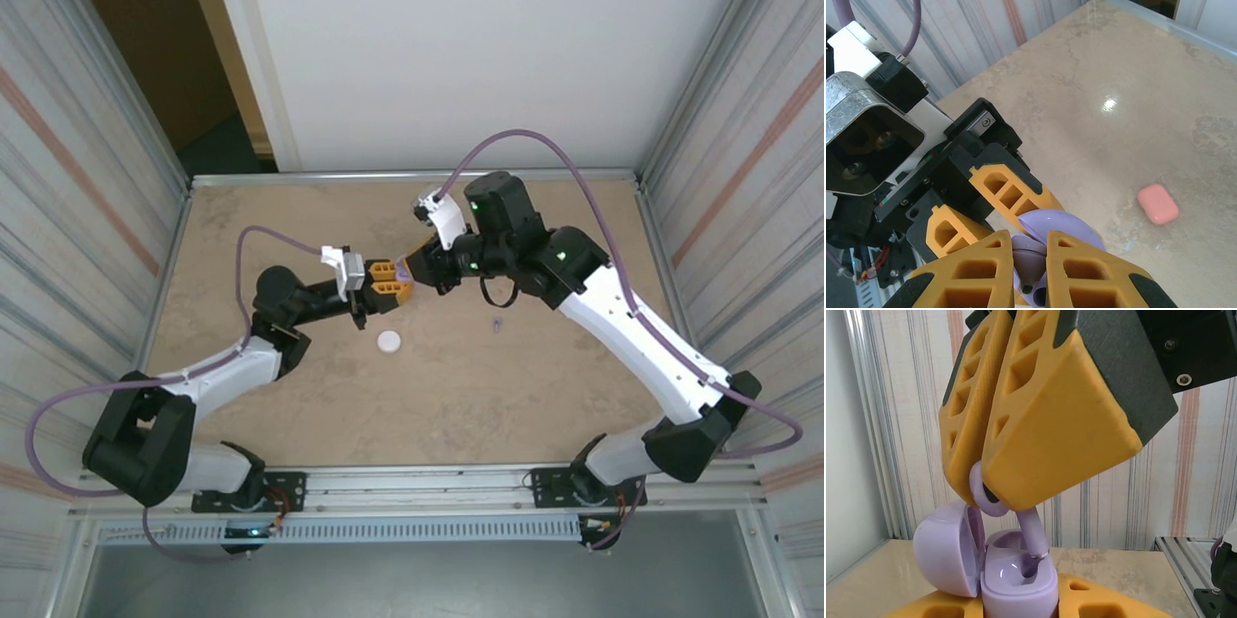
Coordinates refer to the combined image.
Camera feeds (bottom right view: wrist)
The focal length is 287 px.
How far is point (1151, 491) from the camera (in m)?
0.698
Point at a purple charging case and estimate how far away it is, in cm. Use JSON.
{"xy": [1013, 602], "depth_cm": 6.7}
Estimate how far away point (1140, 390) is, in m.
0.072
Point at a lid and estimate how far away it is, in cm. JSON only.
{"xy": [944, 551], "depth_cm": 6.8}
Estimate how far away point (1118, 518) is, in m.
0.733
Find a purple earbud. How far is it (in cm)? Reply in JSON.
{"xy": [1033, 532], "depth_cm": 7.9}
